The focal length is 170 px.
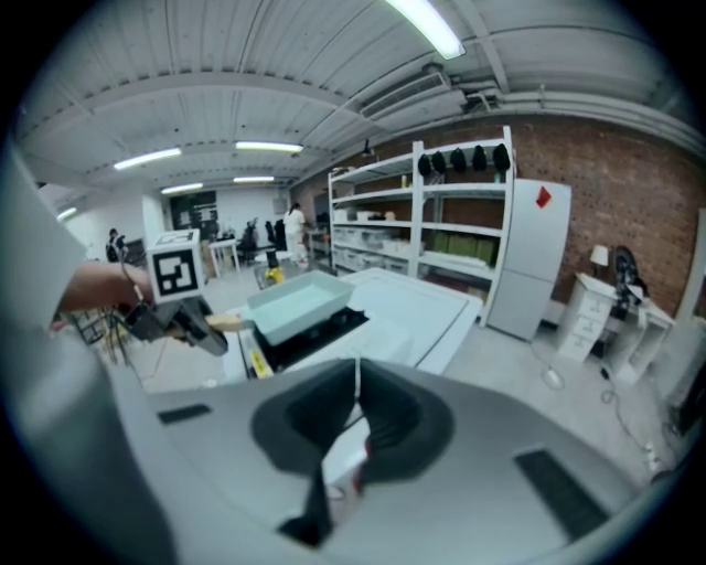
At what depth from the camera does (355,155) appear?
3.179 metres

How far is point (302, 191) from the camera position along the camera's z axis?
5613mm

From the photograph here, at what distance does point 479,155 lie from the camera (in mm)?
1098

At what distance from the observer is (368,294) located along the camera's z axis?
0.670 m

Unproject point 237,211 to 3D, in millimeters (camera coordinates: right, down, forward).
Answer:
(-4880, -2758, 5736)

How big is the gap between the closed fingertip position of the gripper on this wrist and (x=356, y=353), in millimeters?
189

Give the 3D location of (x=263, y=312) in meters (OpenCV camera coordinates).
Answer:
(-0.198, 0.074, 0.323)

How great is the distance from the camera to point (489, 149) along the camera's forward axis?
3.564 feet

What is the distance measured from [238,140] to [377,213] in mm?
3374

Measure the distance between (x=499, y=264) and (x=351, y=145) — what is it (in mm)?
3743

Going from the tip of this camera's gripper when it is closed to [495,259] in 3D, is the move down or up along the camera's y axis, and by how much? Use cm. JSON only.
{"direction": "up", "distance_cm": 26.0}

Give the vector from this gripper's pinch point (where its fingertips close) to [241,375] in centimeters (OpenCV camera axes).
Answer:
(-24.1, 15.8, 17.9)

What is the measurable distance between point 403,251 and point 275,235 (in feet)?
17.515

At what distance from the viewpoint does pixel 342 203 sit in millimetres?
3510

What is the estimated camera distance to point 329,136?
2932 millimetres

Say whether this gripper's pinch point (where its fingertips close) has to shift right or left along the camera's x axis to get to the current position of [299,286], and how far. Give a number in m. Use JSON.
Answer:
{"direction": "left", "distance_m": 0.137}

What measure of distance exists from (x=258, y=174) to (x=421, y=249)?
5.773 metres

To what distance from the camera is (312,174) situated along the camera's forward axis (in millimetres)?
4711

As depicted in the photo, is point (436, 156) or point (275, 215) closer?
point (436, 156)

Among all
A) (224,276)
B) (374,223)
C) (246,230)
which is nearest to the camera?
(374,223)

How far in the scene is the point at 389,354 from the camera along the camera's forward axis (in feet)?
0.890

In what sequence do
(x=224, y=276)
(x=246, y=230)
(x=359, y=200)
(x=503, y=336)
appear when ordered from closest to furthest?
(x=503, y=336) → (x=359, y=200) → (x=224, y=276) → (x=246, y=230)

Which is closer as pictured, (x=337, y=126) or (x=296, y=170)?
(x=337, y=126)

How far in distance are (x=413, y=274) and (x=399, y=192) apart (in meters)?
1.082

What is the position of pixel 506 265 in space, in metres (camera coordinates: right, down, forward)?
(1.455, -0.122, 1.270)

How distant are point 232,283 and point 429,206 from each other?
4.000m
